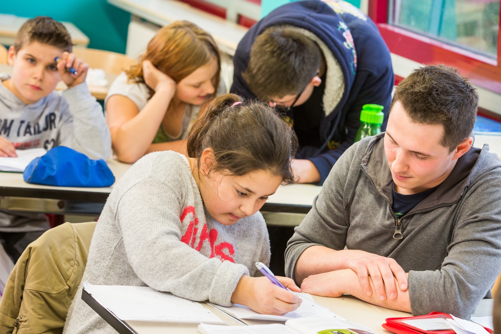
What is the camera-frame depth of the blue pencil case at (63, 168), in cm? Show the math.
Edges: (23, 173), (114, 177)
Real span across the line of sight ≈ 19.3 cm
Span in the image = sqrt((114 - 23)^2 + (177 - 173)^2) = 91 px
Focal length ≈ 1370 px
Depth = focal length * real span / span in the image = 1370 * 19.3 / 91 = 290.6 cm
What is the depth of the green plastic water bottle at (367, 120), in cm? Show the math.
Edges: (367, 103), (358, 140)
Real span across the line of sight ≈ 8.4 cm
Span in the image = sqrt((367 - 358)^2 + (140 - 103)^2) = 38 px
Depth = focal length * real span / span in the image = 1370 * 8.4 / 38 = 302.8 cm
